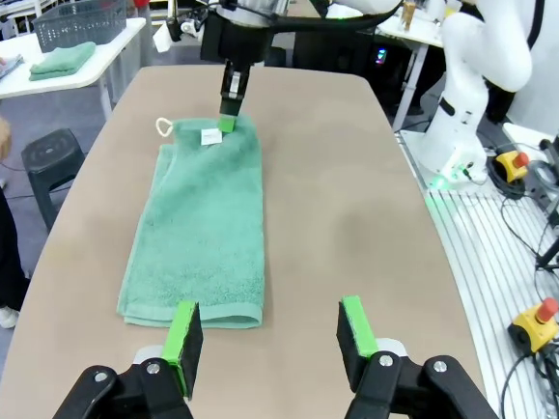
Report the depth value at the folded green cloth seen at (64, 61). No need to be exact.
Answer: 790 mm
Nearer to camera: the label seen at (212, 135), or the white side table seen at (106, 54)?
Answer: the label
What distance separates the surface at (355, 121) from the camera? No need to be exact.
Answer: 722 mm
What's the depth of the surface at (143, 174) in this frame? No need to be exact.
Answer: 550 mm
